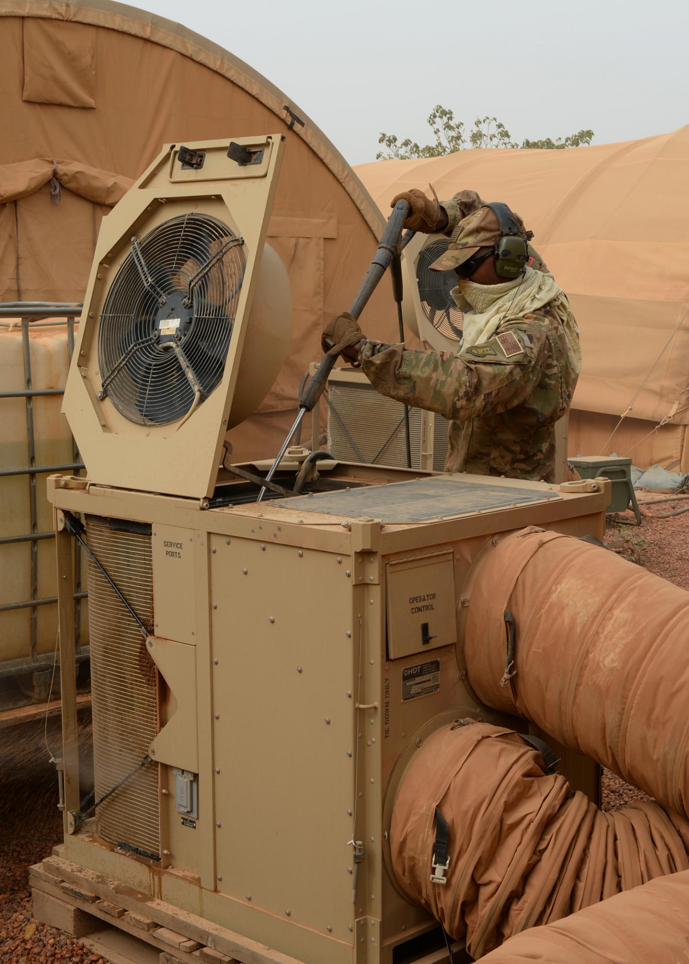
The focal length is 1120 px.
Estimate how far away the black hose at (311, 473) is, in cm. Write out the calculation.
Opposite edges: (327, 452), (292, 491)
Real size ≈ 18.1 cm
Apparent size = √((327 - 292)² + (491 - 452)²) = 52 px
Distance from the camera = focal length × real size / apparent size = 1120 × 18.1 / 52 = 389.8 cm
